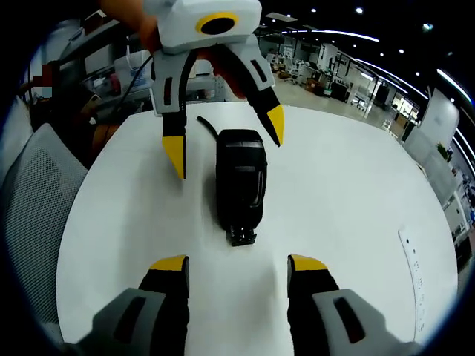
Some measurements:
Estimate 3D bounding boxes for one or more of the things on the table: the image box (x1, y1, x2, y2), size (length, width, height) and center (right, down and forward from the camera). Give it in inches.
- black electronic device: [198, 116, 267, 246]; [3.7, 1.8, 3.3]; [0.0, 0.3, 6.0] in

